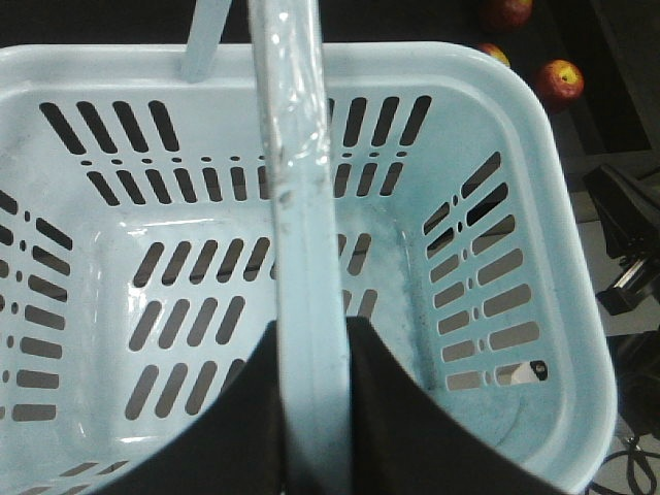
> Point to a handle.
column 304, row 206
